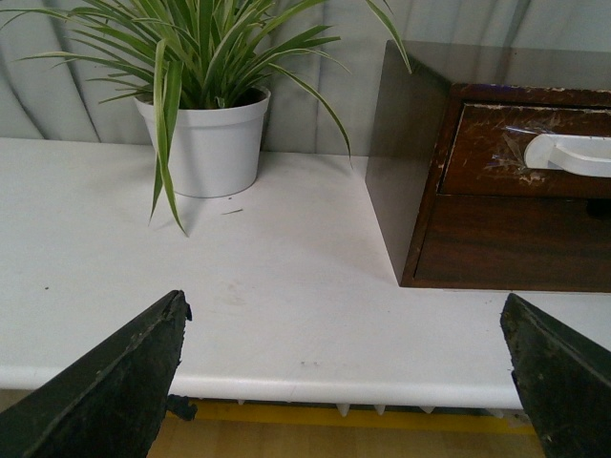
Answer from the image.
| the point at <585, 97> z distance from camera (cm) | 28.9 |
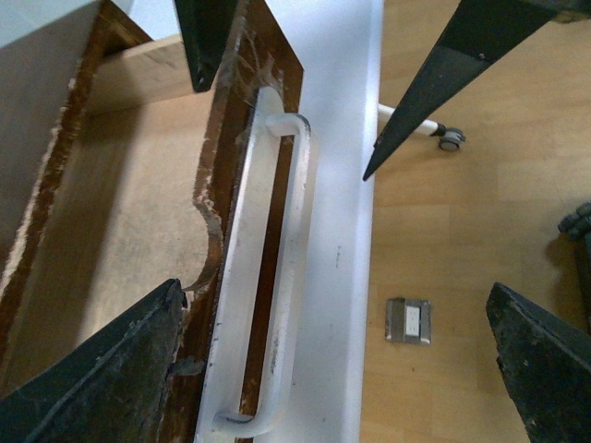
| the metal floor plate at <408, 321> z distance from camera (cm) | 98.2 |
